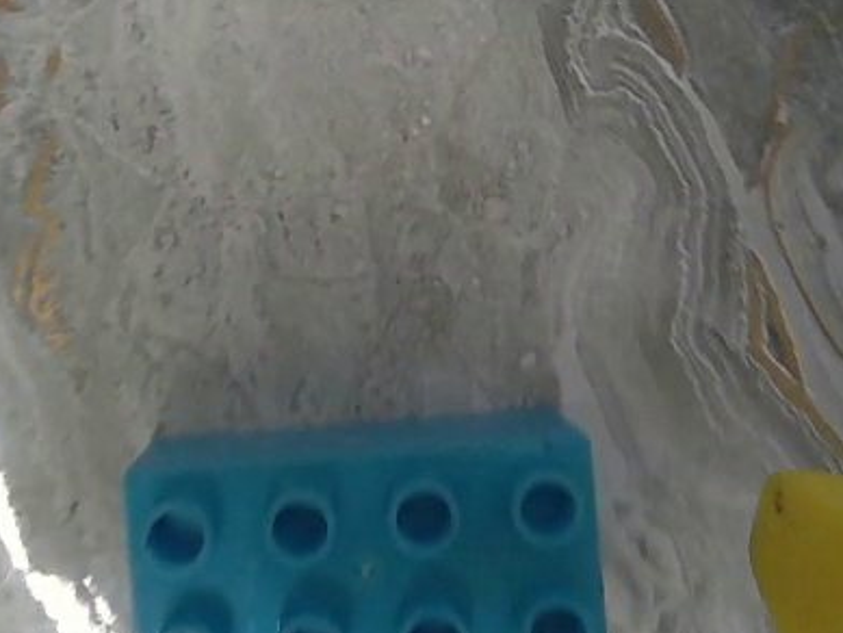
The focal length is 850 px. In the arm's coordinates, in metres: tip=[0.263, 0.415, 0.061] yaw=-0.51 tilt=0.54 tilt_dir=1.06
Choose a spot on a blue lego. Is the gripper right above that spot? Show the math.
Blue lego: at (401, 549)
Spot straight below the gripper: (339, 477)
Error right in the image ≈ 0.008 m
Error up in the image ≈ -0.009 m
Image right, in the arm's axes = (cos(yaw), sin(yaw)) = (cos(-0.51), sin(-0.51)) = (0.873, -0.488)
Image up, in the arm's axes = (-sin(yaw), cos(yaw)) = (0.488, 0.873)
Move = error right × image right + error up × image up = 0.008 × (0.873, -0.488) + (-0.009) × (0.488, 0.873) = (0.003, -0.012) m
Goal = tip + move = (0.263, 0.415) + (0.003, -0.012) = (0.266, 0.403) m
Distance to move = √(0.003² + (-0.012)²) = 0.012 m
Lined up (within 0.02 m)? 0.012 < 0.02, so yes
